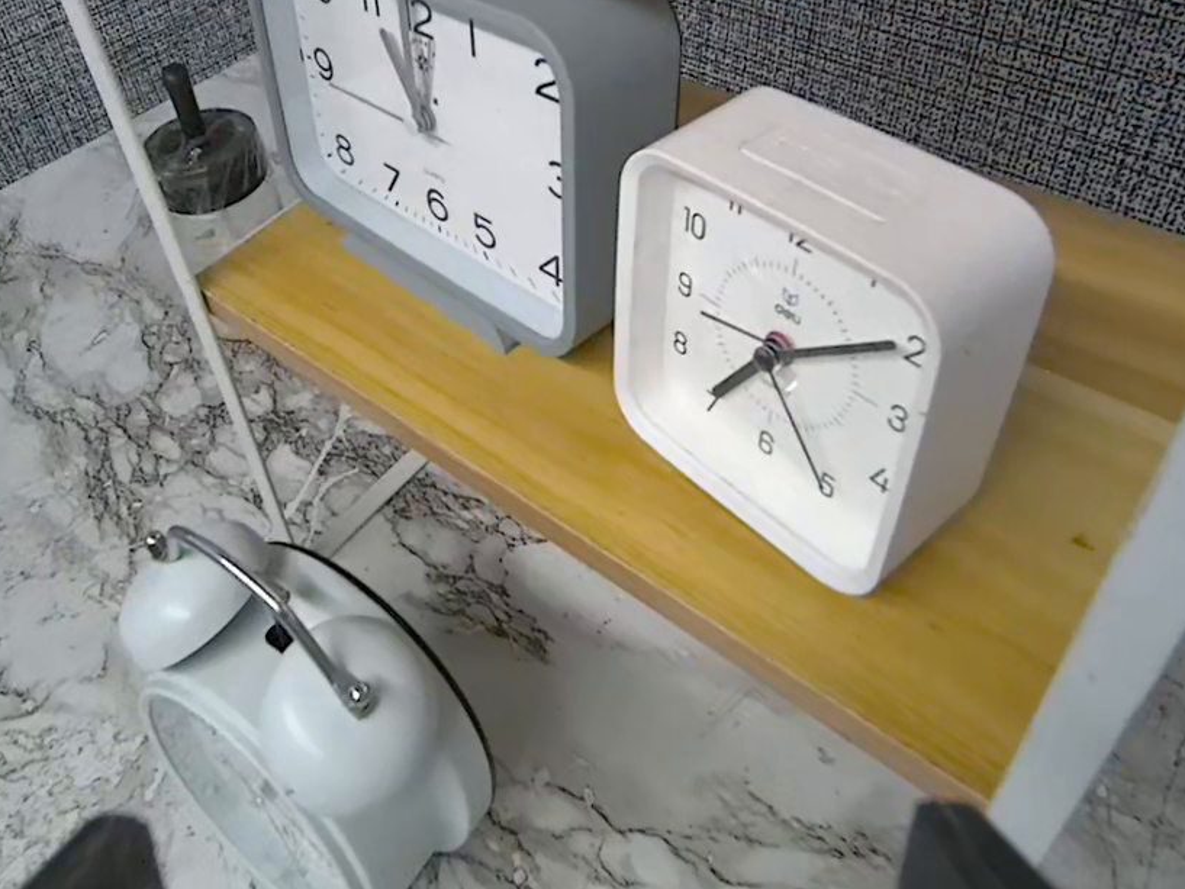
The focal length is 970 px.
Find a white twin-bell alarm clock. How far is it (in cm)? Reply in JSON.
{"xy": [318, 740], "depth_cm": 26.3}
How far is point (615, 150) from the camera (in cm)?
24.8
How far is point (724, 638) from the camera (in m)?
0.234
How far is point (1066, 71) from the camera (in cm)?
50.4
